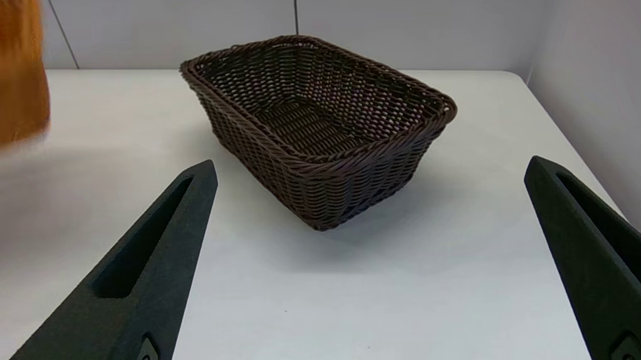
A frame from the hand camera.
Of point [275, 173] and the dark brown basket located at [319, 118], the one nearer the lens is point [275, 173].
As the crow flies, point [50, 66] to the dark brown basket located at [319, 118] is 522 millimetres.
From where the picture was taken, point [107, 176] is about 464 millimetres away.
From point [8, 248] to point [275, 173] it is 255 millimetres.
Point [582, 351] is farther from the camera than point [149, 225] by 174 millimetres.
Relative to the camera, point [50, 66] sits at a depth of 721 millimetres.
